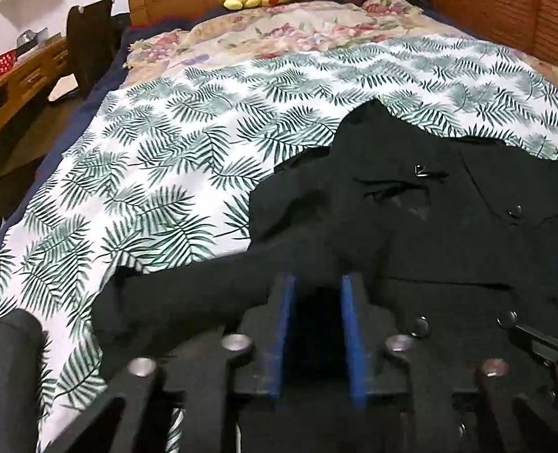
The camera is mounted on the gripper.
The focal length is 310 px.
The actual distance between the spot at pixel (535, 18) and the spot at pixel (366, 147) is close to 37.6 inches.
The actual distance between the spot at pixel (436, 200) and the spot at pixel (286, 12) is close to 47.6 inches.
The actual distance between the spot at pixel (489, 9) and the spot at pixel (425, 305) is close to 50.4 inches.
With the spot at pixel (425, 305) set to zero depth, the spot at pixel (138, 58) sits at 32.0 inches.
